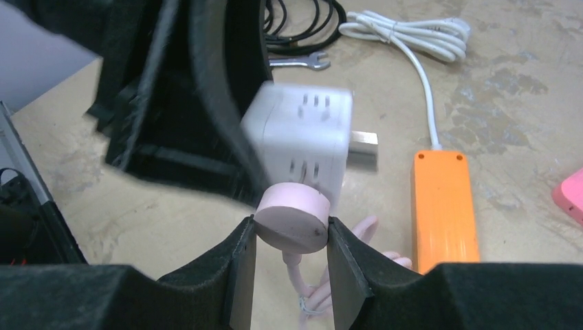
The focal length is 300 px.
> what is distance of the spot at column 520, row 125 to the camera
I'd say 33.6 cm.
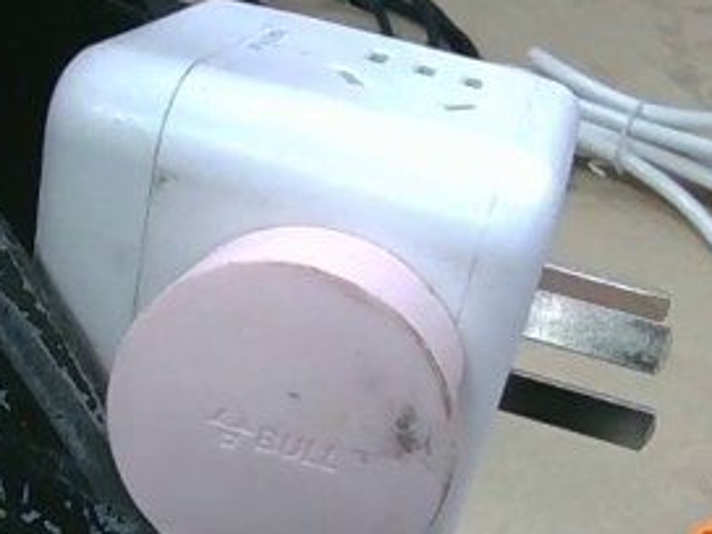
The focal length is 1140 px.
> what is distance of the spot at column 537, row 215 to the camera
I'd say 11.6 cm.
